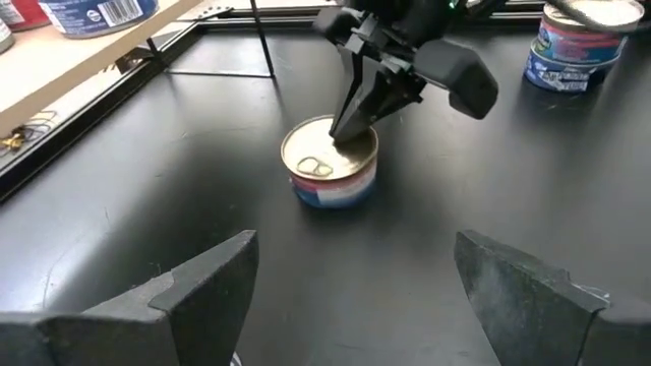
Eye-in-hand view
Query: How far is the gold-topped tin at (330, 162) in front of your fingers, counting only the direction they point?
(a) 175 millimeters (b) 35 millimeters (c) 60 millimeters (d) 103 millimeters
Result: (a) 175 millimeters
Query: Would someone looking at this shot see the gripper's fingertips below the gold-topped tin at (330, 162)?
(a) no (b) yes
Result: (b) yes
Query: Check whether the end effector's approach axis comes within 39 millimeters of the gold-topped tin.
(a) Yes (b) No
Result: (a) Yes
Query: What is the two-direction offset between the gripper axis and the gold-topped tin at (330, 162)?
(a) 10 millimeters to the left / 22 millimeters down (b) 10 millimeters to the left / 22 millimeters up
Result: (a) 10 millimeters to the left / 22 millimeters down
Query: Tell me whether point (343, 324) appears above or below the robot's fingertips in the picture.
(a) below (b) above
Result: (a) below
